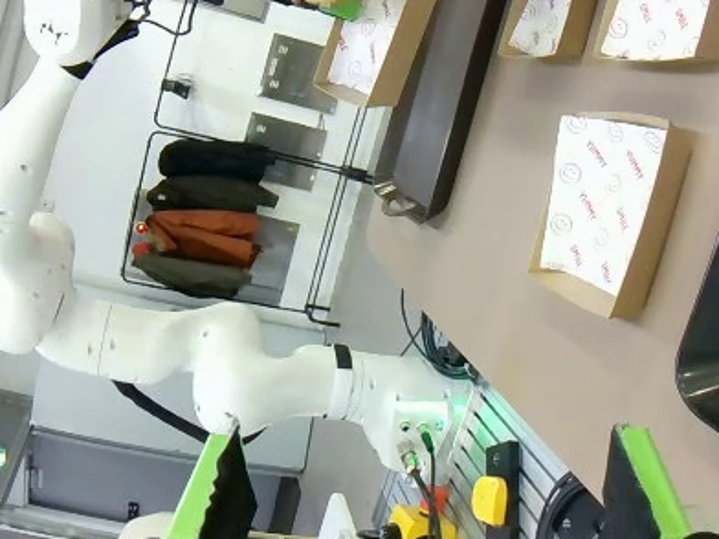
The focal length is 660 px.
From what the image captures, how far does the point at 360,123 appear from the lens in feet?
14.178

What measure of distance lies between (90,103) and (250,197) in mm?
1213

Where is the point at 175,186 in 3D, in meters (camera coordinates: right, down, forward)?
(-1.132, -0.505, 3.953)

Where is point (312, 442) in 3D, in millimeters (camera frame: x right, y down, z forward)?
(-333, 1196, 4498)

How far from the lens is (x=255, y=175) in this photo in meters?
4.174

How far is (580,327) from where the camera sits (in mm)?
515

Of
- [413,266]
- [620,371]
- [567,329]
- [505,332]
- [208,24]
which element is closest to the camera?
[620,371]

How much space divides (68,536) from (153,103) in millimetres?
2686

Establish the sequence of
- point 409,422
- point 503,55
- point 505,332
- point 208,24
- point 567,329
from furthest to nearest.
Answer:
point 208,24, point 409,422, point 503,55, point 505,332, point 567,329

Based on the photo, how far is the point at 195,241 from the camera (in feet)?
13.401

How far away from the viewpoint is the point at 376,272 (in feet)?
12.690

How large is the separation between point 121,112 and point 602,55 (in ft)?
13.046

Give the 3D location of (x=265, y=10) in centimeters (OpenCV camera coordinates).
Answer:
(-62.5, -165.6, 402.6)

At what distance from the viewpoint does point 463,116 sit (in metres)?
0.792

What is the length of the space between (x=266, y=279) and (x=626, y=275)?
410.3cm

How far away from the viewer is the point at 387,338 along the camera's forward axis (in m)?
3.488

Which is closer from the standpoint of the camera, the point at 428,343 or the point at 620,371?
the point at 620,371

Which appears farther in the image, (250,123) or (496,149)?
(250,123)

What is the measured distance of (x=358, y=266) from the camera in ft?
13.964

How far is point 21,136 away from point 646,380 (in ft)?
2.029

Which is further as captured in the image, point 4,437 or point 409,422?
point 4,437

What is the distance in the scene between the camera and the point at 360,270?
164.93 inches

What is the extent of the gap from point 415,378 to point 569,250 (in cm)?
52.1
